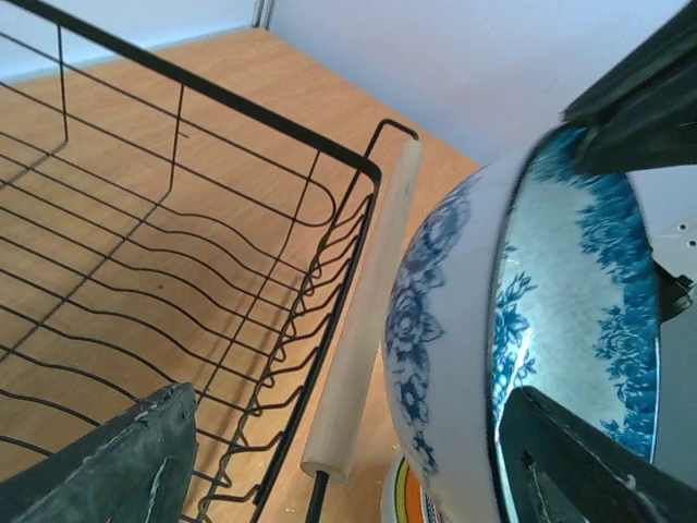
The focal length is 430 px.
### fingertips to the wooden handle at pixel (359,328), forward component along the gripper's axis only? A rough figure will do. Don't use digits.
Ninety-three millimetres.

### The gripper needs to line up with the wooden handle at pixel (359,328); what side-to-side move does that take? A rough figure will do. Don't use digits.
Five millimetres to the right.

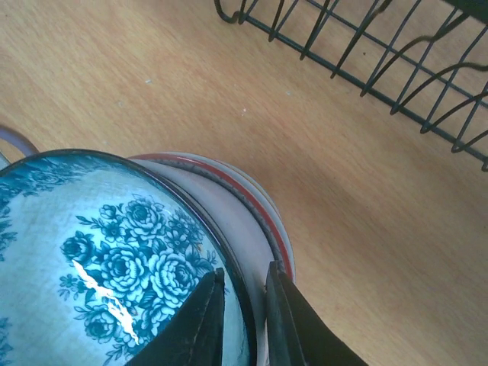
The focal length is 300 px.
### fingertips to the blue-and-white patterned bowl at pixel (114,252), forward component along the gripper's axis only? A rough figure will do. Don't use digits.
Forty-seven millimetres.

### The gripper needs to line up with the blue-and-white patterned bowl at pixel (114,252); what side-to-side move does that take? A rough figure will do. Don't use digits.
Sixty-four millimetres to the left.

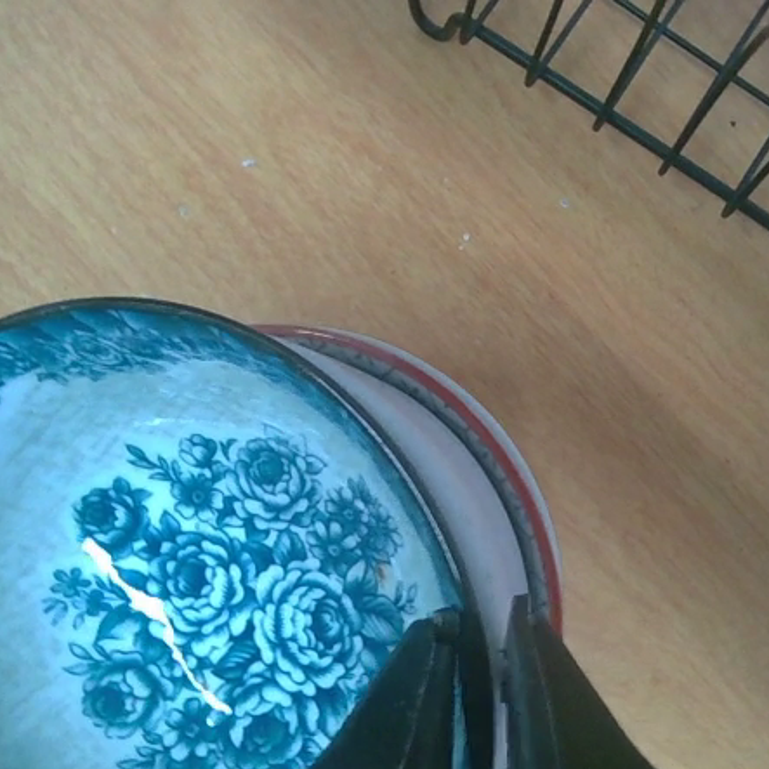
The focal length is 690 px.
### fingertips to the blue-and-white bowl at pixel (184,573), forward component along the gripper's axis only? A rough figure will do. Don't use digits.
Thirty-nine millimetres.

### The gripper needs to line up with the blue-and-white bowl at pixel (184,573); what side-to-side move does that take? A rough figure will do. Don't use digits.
Sixty millimetres to the left.

